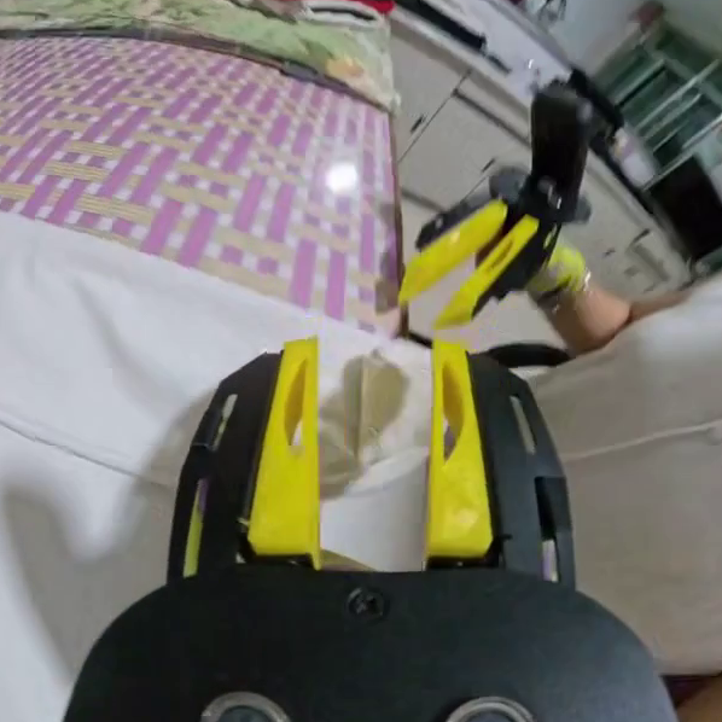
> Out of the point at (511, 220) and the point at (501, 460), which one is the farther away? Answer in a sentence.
Of the point at (511, 220) and the point at (501, 460), the more remote from the camera is the point at (511, 220).
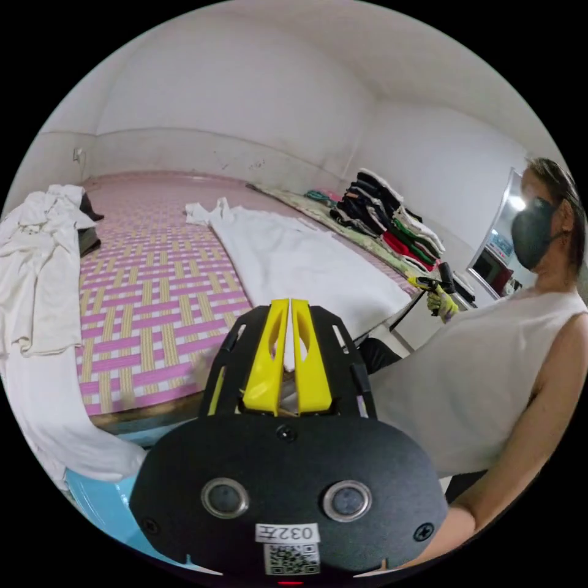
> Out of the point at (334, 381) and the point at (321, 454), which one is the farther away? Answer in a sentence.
Of the point at (334, 381) and the point at (321, 454), the more remote from the camera is the point at (334, 381).
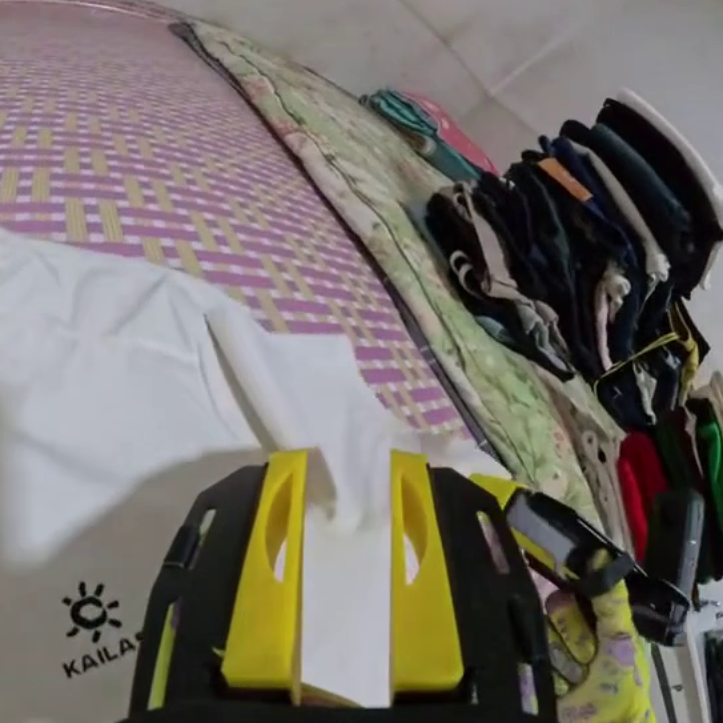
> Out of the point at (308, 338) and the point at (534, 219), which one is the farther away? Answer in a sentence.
Of the point at (308, 338) and the point at (534, 219), the more remote from the camera is the point at (534, 219).
